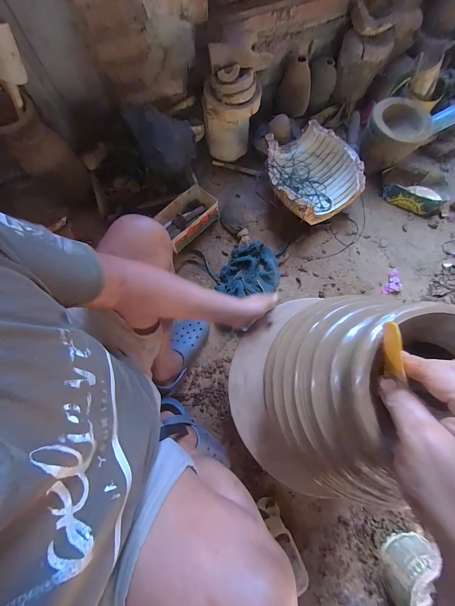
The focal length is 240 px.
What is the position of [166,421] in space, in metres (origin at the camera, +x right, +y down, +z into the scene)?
(-0.163, 0.315, 0.628)

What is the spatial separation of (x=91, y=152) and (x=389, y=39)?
45.69 inches

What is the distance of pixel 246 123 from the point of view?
854mm

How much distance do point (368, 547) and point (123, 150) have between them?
1462 mm

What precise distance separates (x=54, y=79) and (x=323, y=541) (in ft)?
5.05

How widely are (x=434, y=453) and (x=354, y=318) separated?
166 millimetres

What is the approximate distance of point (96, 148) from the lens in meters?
0.84

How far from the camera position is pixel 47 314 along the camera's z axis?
21.9 centimetres

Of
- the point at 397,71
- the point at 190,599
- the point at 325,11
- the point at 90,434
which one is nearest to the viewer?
the point at 90,434

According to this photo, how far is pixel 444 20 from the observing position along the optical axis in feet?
3.19

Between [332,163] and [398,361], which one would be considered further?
[332,163]

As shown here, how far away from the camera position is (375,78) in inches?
36.17

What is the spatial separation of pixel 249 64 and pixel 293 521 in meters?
1.40

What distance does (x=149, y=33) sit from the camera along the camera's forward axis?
0.72 m

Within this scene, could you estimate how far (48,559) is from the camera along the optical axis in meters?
0.17

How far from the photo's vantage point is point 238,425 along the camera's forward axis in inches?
19.31

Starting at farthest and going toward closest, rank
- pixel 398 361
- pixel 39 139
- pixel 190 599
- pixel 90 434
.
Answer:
pixel 39 139 → pixel 190 599 → pixel 90 434 → pixel 398 361

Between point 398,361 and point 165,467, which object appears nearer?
point 398,361

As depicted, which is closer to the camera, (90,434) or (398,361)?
(398,361)

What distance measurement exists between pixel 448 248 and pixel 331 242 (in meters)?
0.43

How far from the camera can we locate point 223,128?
2.819ft

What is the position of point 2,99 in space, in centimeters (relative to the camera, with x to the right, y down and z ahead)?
(-63.8, -57.9, 67.2)

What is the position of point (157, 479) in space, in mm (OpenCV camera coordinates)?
(-107, 270, 361)
